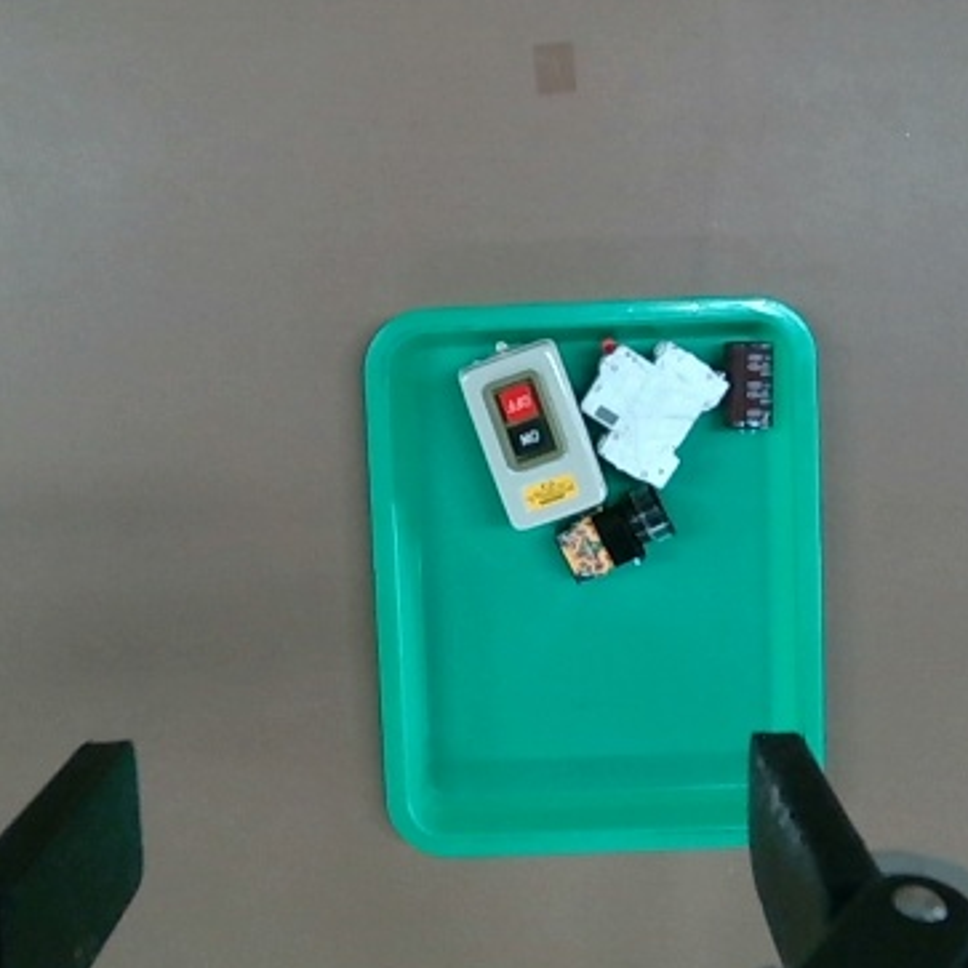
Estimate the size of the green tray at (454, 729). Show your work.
True size: about 33.0 cm
Opposite edges: (588, 303), (607, 852)
Size in the image = sqrt((607 - 588)^2 + (852 - 303)^2) = 549 px
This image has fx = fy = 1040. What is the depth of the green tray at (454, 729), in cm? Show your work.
Depth = focal length * true size / size in the image = 1040 * 33.0 / 549 = 62.5 cm
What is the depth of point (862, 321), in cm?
62.3
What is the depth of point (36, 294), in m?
0.627
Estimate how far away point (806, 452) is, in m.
0.612
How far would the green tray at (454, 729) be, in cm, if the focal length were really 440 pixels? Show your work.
Depth = focal length * true size / size in the image = 440 * 33.0 / 549 = 26.4 cm
